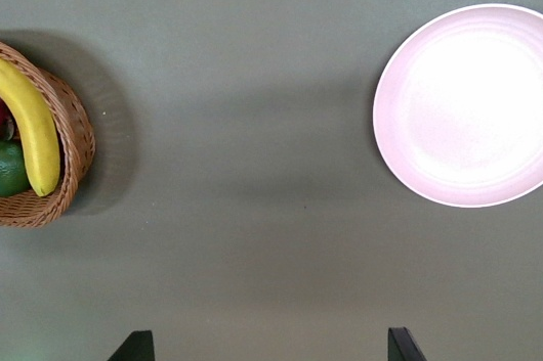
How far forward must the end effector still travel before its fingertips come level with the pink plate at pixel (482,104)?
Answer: ~24.6cm
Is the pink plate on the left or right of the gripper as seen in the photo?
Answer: Right
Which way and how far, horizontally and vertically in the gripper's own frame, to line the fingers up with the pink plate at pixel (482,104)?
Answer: 19.8cm to the right and 12.0cm up
